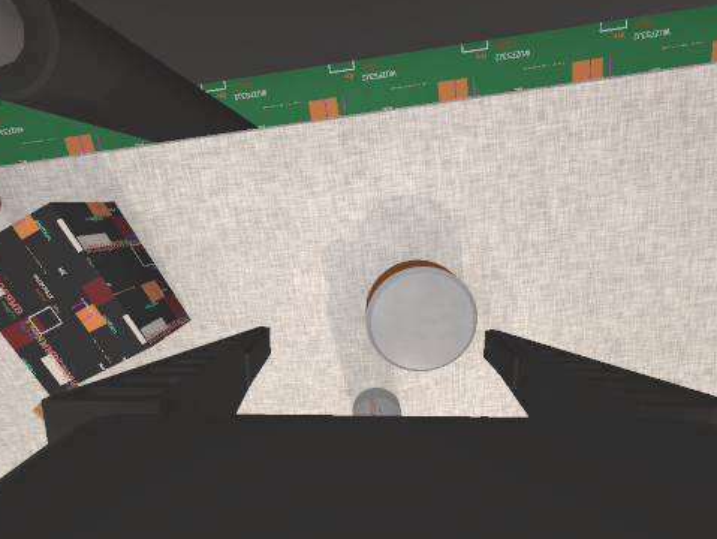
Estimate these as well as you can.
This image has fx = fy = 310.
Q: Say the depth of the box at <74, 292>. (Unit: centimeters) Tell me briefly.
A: Seen from the camera, the box at <74, 292> lies at a depth of 21.6 centimetres.
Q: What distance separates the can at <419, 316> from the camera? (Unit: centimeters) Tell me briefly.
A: Seen from the camera, the can at <419, 316> lies at a depth of 23.3 centimetres.
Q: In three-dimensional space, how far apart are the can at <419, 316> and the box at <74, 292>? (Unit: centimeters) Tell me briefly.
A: The distance of the can at <419, 316> from the box at <74, 292> is about 24.3 centimetres.
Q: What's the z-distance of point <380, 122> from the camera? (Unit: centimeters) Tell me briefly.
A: Looking through the camera, point <380, 122> is about 23.8 centimetres away.
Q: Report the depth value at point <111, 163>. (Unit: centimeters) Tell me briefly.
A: From the viewpoint of this photo, point <111, 163> is 25.0 centimetres away.
